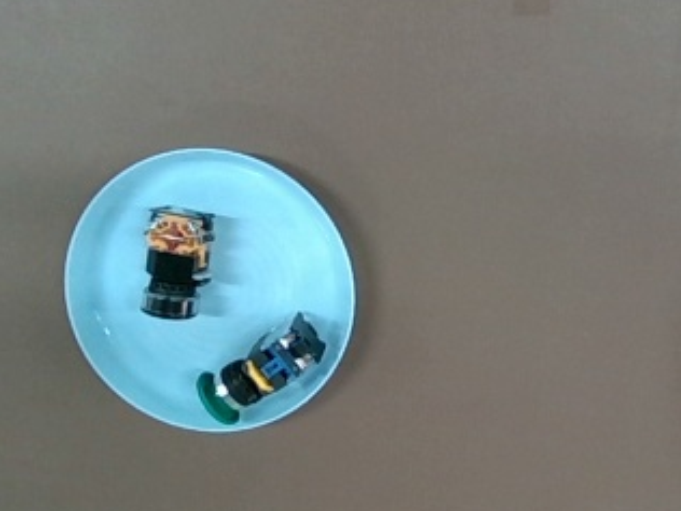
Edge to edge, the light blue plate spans 18.5cm.
